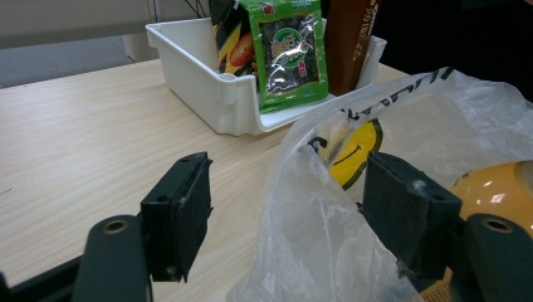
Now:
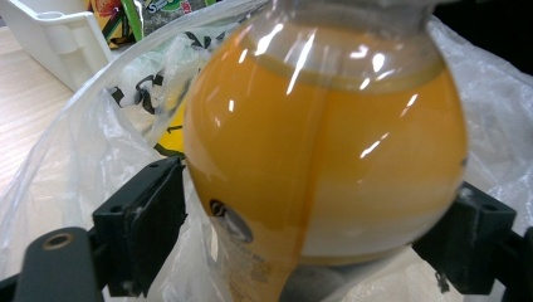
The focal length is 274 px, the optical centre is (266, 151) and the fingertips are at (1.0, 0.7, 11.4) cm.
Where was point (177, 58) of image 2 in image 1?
[336, 127]
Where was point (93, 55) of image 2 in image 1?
[243, 106]
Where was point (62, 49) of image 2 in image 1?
[226, 101]
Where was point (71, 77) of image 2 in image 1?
[217, 118]
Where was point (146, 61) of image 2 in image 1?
[315, 128]
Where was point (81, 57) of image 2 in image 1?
[233, 105]
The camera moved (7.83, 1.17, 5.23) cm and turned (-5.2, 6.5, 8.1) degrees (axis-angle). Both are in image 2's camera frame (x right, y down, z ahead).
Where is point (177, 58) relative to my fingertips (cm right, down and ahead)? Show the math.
In image 1: (336, 127)
Lens distortion: small
Corrected for the turn = (336, 127) rotated by (5.2, -6.5, -8.1) degrees = (299, 95)
Parallax in x = 299 - 177 = 122 px
Pixels from centre = 299 - 266 = 33 px
Depth = (focal length * move right - pixels from centre * move ahead) / parallax = (274 * 7.83 - 33 * 5.23) / 122 = (2145.42 - 172.59) / 122 = 1972.83 / 122 = 16.2 cm
Right of the camera = (x - centre x) * depth / focal length = (177 - 266) * 16.2 / 274 = -5.3 cm
Down from the camera = (y - centre y) * depth / focal length = (58 - 151) * 16.2 / 274 = -5.5 cm
Offset = (right, down, depth) - fingertips = (-5.3, -5.5, 16.2) - (1.0, 0.7, 11.4) = (-6.3, -6.2, 4.8) cm
Between the fingers? no
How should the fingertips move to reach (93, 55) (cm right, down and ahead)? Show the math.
In image 1: (243, 106)
Lens distortion: small
Corrected for the turn = (243, 106) rotated by (5.2, -6.5, -8.1) degrees = (202, 85)
Parallax in x = 202 - 93 = 109 px
Pixels from centre = 202 - 266 = -64 px
Depth = (focal length * move right - pixels from centre * move ahead) / parallax = (274 * 7.83 - (-64) * 5.23) / 109 = (2145.42 - (-334.72)) / 109 = 2480.14 / 109 = 22.8 cm
Right of the camera: about -14.6 cm
Down from the camera: about -8.0 cm
Offset = (right, down, depth) - fingertips = (-14.6, -8.0, 22.8) - (1.0, 0.7, 11.4) = (-15.6, -8.7, 11.4) cm
Between the fingers? no
